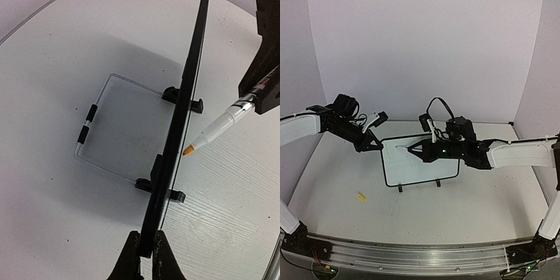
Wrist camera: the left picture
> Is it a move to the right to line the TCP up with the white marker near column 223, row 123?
Yes
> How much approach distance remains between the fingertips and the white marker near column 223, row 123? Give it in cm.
~3.7 cm
